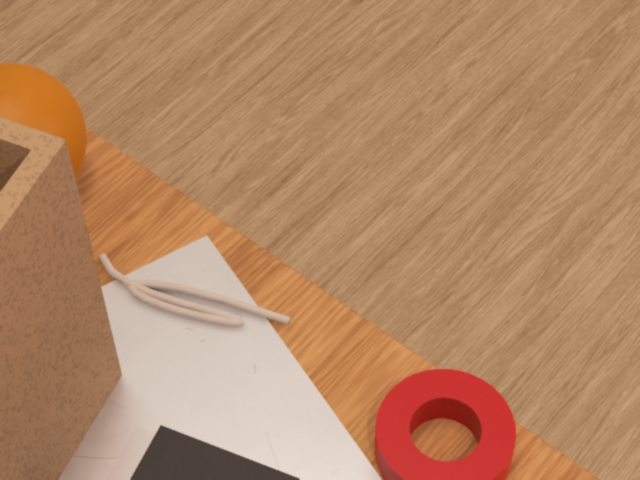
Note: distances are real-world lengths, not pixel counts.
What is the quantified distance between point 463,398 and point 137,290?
0.170 m

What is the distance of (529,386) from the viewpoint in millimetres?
1663

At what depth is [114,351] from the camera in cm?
64.3

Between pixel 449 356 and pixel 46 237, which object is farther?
pixel 449 356

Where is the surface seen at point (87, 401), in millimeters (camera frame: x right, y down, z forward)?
(-105, 73, 633)

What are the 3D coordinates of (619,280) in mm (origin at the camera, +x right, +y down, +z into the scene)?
(373, 50, 1752)

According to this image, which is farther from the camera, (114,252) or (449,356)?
(449,356)

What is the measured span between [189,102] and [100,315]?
134.5 cm

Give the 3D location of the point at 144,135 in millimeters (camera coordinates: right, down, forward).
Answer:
(-237, -141, 1903)

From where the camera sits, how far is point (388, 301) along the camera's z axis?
1737mm

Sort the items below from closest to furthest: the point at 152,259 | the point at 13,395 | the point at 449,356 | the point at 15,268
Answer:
the point at 15,268
the point at 13,395
the point at 152,259
the point at 449,356

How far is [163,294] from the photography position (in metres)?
0.685

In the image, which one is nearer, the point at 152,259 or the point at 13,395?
the point at 13,395

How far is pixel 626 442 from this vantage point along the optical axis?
161.8 cm

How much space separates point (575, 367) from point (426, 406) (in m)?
1.077

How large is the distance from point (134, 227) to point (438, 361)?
1.009m

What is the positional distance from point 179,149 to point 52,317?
133.1cm

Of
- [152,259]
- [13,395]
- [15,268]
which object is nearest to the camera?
[15,268]

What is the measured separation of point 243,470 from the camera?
0.569 meters

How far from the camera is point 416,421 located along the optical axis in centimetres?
63.9

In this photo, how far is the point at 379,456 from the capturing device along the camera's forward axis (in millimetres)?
623

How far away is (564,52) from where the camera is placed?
1.986 metres

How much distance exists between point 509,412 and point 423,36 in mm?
1430
